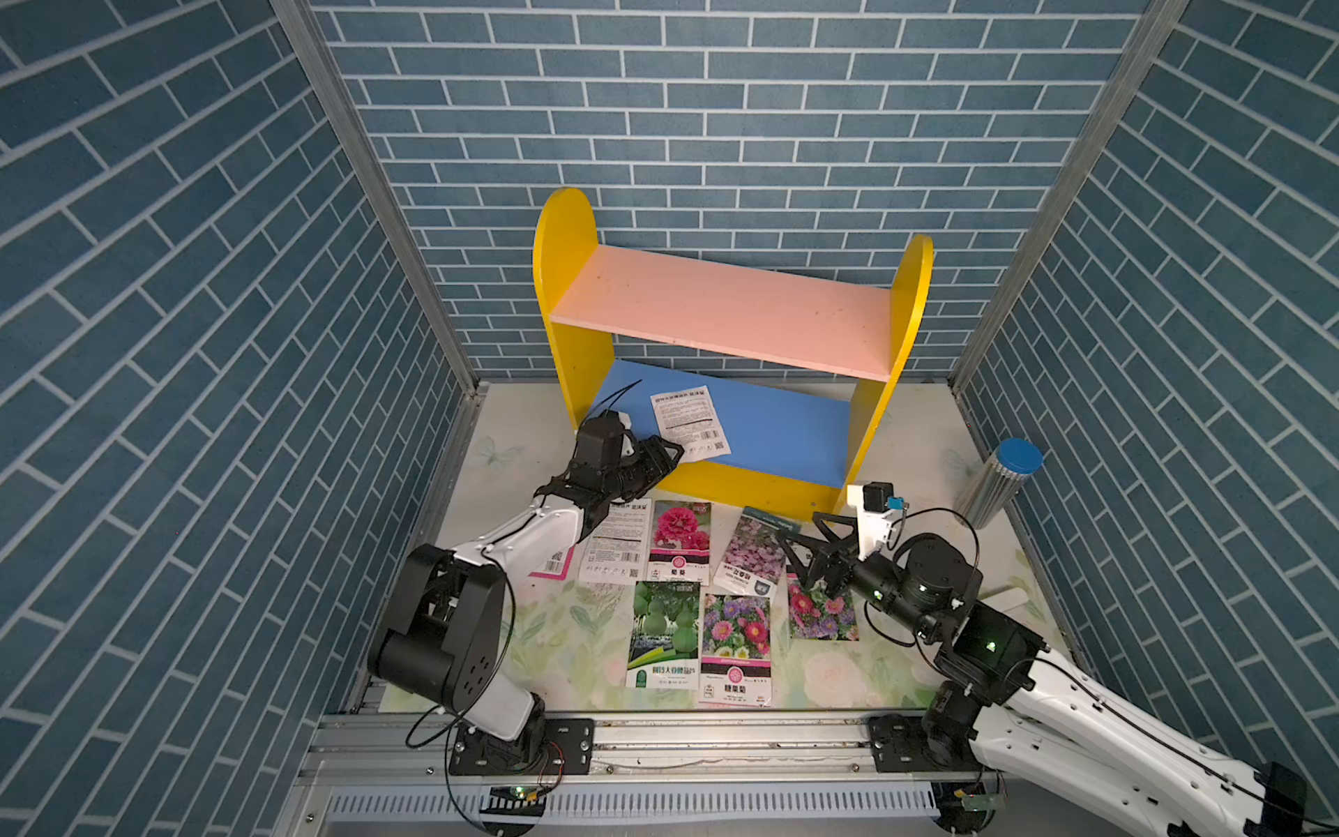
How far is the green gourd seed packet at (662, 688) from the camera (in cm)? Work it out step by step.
Physical span ~ 11.6 cm
Edge pixels: (625, 686), (699, 689)
Apparent span = sqrt((699 - 625)**2 + (689 - 686)**2) = 74 px
Focal length ~ 510 px
Depth = focal length * physical span / apparent span = 510 * 11.6 / 74 = 79.9 cm
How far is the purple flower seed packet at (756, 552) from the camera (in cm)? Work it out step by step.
Physical span ~ 15.7 cm
Edge pixels: (743, 590), (770, 514)
Apparent span = sqrt((770 - 743)**2 + (590 - 514)**2) = 81 px
Depth = focal length * physical span / apparent span = 510 * 15.7 / 81 = 98.9 cm
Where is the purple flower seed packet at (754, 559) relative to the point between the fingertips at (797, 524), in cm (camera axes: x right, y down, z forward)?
-3.3, 10.8, 23.4
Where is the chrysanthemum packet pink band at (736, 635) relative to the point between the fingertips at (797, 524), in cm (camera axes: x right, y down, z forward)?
-7.1, 21.2, 15.2
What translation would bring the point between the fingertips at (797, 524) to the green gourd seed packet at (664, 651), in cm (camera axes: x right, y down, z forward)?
-19.0, 23.0, 13.1
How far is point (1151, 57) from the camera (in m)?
0.744
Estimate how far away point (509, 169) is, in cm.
88.5
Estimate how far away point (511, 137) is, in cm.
84.4
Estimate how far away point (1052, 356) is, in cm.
95.4
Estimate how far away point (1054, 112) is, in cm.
82.3
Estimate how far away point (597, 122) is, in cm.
82.7
